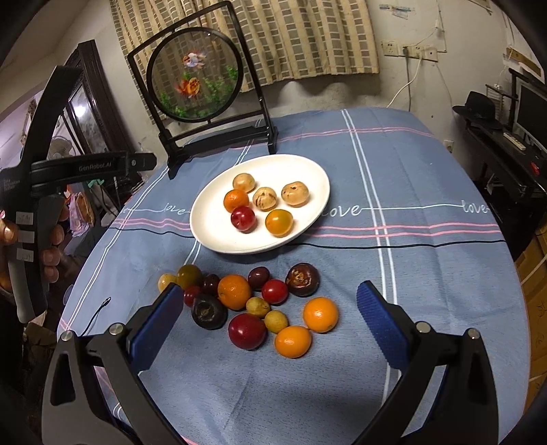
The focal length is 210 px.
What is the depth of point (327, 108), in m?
1.035
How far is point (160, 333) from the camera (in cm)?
7.9
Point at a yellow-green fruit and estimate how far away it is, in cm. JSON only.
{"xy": [276, 322], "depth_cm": 21.0}
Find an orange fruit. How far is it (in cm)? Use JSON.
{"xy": [320, 313], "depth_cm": 19.5}
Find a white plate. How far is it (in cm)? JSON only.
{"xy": [211, 227], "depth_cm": 37.0}
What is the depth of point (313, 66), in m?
0.797
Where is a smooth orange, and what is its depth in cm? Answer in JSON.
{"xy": [293, 340], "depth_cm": 18.4}
